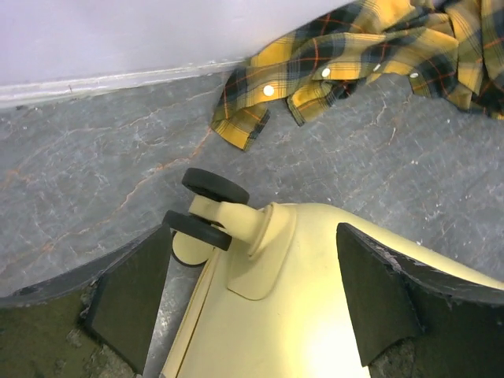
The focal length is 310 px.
Prompt: If this photo were rotated 180 degrees, which side of the shell at (315,315) would the twin black wheels at (214,187) be on: right or left?
[a] right [b] left
Response: a

Prompt: To bring the twin black wheels at (214,187) horizontally closer to the shell at (315,315), is moving it rightward in the image the wrong way?
[a] no [b] yes
Response: a

Prompt: In a coordinate system for this image where y increases upward, would the shell at (315,315) get a higher y value than the twin black wheels at (214,187)?
[a] no [b] yes
Response: a

